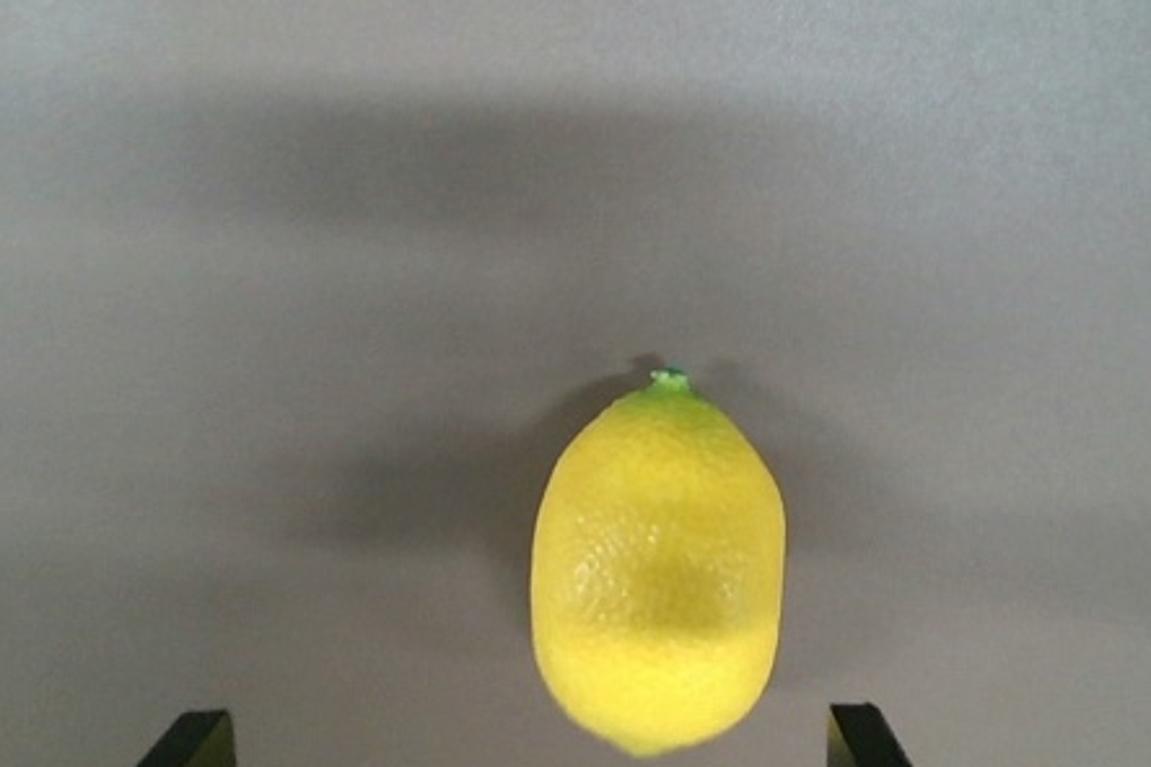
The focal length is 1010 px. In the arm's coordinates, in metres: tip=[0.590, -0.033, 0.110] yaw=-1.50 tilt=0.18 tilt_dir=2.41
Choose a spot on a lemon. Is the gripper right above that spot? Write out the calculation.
Lemon: at (659, 524)
Where the gripper would land: (589, 541)
Error right in the picture ≈ 0.015 m
Error up in the picture ≈ 0.004 m
Picture right, in the arm's axes = (cos(yaw), sin(yaw)) = (cos(-1.50), sin(-1.50)) = (0.071, -0.997)
Picture up, in the arm's axes = (-sin(yaw), cos(yaw)) = (0.997, 0.071)
Move = error right · picture right + error up · picture up = 0.015 · (0.071, -0.997) + 0.004 · (0.997, 0.071) = (0.005, -0.015) m
New position = tip + move = (0.590, -0.033) + (0.005, -0.015) = (0.595, -0.048) m
Distance to move = √(0.005² + (-0.015)²) = 0.016 m
Lined up (within 0.02 m)? 0.016 < 0.02, so yes
